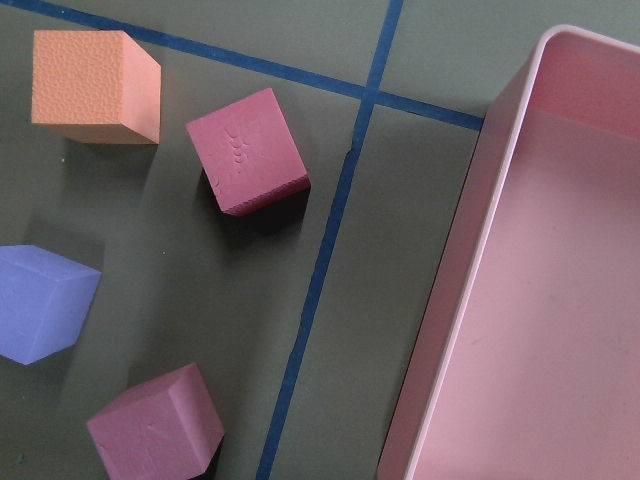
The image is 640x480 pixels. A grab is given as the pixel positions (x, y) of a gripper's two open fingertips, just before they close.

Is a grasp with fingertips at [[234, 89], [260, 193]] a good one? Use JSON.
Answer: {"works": false, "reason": "finger_hits_object"}

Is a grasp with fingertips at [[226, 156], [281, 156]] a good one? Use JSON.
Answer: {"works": false, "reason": "too_narrow"}

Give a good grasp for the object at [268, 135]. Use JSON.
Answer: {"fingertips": [[201, 180], [308, 134]]}

